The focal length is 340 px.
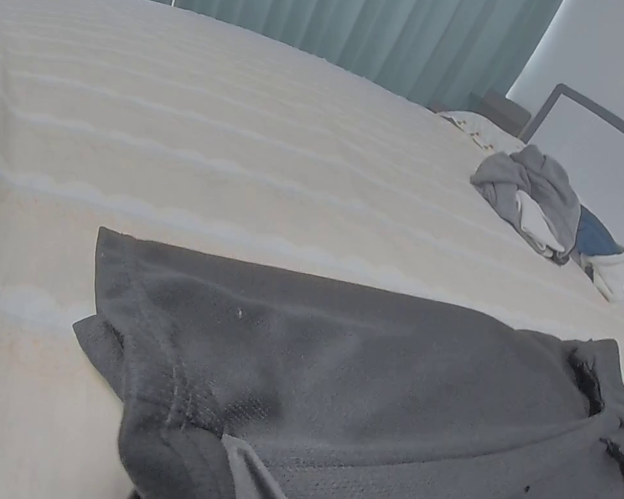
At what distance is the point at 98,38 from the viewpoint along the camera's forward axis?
0.359 meters

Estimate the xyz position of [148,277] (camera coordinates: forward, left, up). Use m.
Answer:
(0.115, 0.060, -0.010)

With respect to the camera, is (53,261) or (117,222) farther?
(117,222)

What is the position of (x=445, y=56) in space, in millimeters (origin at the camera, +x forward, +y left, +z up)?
(1583, -706, 935)

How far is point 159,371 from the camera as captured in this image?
0.084 metres

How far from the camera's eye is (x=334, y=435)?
0.372ft

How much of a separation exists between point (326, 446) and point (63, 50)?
1.449 feet

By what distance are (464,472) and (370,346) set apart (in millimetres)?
71

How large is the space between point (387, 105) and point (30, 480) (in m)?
0.992

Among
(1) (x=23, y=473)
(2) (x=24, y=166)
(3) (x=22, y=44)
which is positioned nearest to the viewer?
(1) (x=23, y=473)

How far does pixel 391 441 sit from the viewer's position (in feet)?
0.407

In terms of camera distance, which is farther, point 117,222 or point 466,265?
point 466,265

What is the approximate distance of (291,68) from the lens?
69.5 centimetres

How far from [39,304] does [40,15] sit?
60.6 cm

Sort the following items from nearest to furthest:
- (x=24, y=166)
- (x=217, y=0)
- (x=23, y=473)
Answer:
(x=23, y=473) < (x=24, y=166) < (x=217, y=0)

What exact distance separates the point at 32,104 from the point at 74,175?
0.332 feet

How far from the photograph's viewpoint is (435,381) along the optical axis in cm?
16.1

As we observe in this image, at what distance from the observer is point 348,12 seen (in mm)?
1370

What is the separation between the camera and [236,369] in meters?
0.108

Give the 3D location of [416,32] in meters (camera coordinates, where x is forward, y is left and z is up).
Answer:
(1.475, -0.543, 0.995)

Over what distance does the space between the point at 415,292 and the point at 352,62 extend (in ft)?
5.162

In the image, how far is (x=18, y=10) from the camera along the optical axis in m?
0.368

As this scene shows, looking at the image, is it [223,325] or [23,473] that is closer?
[23,473]
